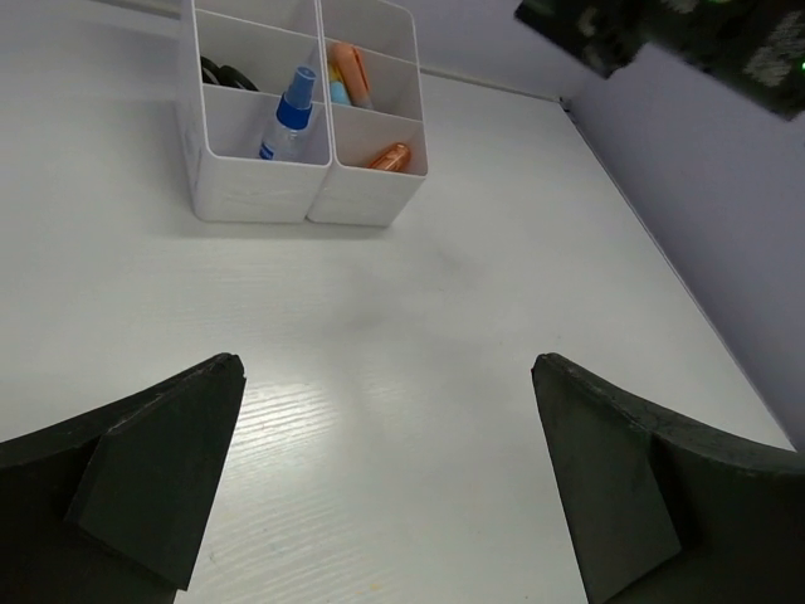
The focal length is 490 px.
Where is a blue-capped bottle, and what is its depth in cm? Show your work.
Position in the image: (283, 141)
Opposite edges: (279, 160), (302, 67)
Span in pixels = sqrt((302 - 279)^2 + (160 - 67)^2) = 96 px
True span ≈ 6.7 cm
Depth = focal length * true span / span in pixels = 490 * 6.7 / 96 = 34.2 cm
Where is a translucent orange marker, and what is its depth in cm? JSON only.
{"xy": [347, 59], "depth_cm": 38.6}
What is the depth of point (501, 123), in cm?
69.8
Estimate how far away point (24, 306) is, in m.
0.292
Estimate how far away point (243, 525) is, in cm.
28.6
